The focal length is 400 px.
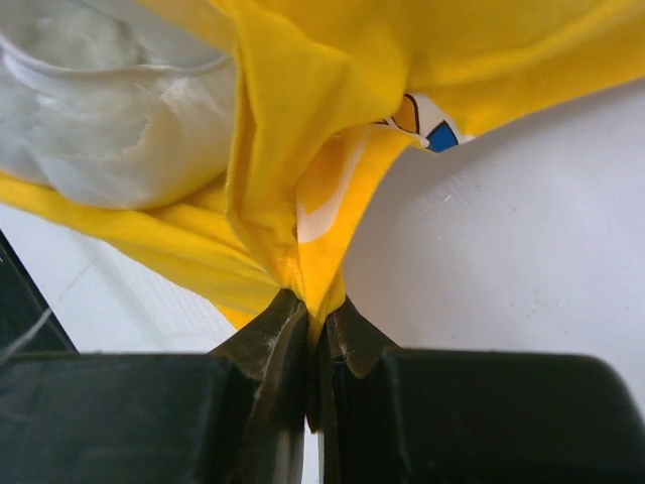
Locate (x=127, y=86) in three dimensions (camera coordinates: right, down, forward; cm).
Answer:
(-7.2, -5.7, 14.6)

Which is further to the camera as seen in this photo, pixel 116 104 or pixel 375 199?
pixel 375 199

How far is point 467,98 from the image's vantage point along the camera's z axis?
0.733ft

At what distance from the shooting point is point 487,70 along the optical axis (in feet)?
0.691

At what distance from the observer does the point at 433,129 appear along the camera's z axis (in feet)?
0.728

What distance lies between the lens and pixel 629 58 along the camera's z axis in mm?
214

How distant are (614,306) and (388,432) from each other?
265 mm

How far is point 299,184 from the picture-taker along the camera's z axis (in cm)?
14.4

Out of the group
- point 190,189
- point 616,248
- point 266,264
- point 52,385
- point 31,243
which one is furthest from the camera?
point 31,243

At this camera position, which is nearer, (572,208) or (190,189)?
(190,189)

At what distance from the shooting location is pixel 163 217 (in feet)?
0.578

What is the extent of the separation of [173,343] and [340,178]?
22.5cm

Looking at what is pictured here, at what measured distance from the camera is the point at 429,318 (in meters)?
0.257

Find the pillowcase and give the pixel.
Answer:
[302, 171]

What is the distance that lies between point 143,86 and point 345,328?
0.119m

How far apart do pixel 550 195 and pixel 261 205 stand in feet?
0.623

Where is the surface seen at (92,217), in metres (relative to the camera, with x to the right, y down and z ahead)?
(-0.102, -0.010, 0.177)

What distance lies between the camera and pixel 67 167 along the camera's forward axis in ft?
0.520
